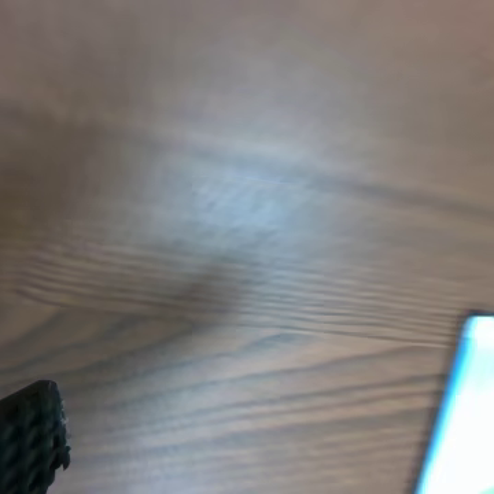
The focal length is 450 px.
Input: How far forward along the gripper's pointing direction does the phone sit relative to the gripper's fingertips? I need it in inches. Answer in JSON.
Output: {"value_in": 4.8}
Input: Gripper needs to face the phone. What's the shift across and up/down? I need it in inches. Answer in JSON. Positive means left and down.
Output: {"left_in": -4.9, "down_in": 6.9}
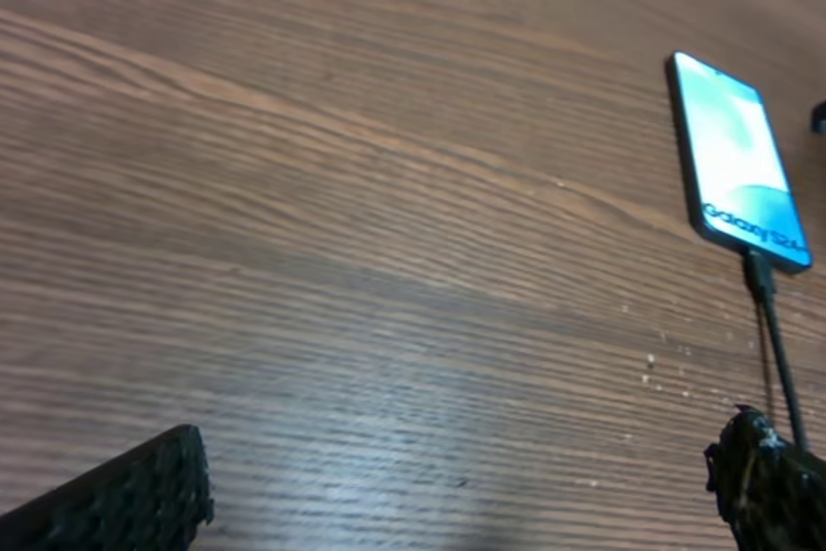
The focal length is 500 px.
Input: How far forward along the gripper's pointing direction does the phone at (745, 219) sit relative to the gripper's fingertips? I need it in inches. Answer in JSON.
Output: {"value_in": 7.1}
